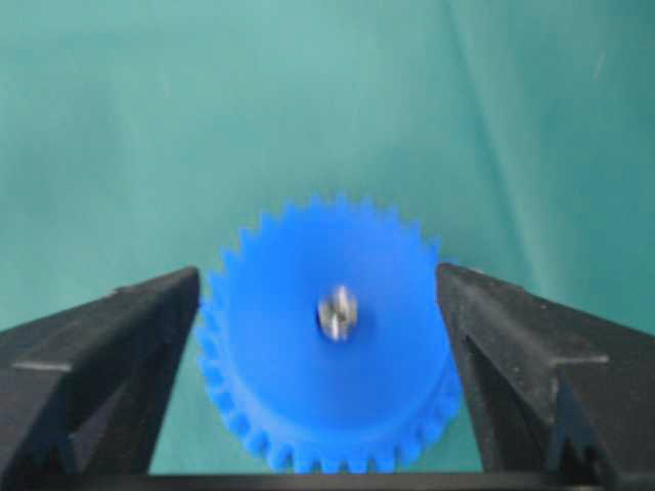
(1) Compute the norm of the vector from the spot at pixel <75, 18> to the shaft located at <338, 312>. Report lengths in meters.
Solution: ~0.167 m
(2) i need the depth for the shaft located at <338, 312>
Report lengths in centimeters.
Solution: ~19.7 cm
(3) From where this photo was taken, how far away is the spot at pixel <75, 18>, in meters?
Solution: ~0.265 m
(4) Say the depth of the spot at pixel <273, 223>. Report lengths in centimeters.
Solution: ~21.0 cm
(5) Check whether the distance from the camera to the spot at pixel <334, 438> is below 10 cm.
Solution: no
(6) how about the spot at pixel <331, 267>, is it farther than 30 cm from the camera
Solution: no
